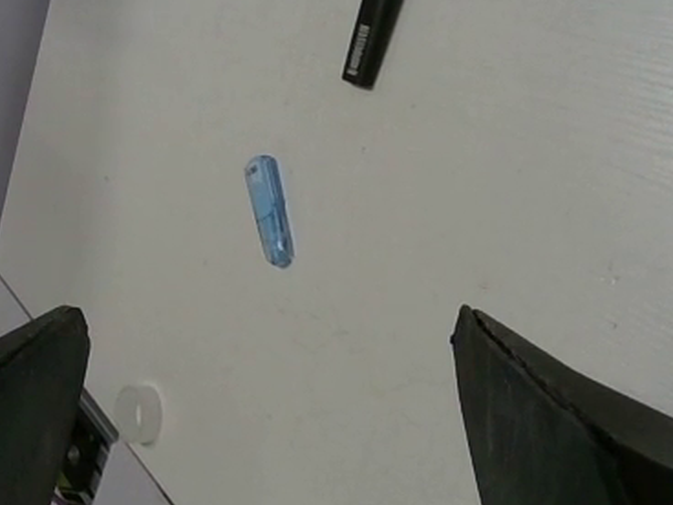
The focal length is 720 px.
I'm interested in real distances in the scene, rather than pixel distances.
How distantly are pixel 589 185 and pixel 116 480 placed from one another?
1.709 ft

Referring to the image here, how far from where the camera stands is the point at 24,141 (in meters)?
0.88

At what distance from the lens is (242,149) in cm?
57.1

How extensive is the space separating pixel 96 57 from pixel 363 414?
511 mm

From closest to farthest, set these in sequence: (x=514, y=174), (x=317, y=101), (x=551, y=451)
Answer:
(x=551, y=451)
(x=514, y=174)
(x=317, y=101)

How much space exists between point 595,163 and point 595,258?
1.90 inches

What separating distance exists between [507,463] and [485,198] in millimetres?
310

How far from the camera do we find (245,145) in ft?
1.86

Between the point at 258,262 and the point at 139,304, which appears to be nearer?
the point at 258,262

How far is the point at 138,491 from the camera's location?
64.7 centimetres

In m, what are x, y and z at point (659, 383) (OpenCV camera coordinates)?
(0.150, 0.061, 0.341)

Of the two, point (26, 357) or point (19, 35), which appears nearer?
point (26, 357)

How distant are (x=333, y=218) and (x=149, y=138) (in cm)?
26.4

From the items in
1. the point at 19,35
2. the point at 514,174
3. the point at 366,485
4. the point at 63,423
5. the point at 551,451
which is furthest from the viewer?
the point at 19,35

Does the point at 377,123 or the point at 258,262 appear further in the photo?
the point at 258,262

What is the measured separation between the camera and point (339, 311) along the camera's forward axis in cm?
48.6

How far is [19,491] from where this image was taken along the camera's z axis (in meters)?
0.11

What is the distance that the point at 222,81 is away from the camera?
59.7cm

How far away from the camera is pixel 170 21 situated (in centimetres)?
65.8

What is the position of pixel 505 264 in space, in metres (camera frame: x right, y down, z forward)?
(0.093, 0.006, 0.400)

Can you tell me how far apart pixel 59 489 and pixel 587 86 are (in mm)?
665

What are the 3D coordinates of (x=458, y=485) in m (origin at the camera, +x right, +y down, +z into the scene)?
(0.069, 0.133, 0.414)

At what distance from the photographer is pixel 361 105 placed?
484mm
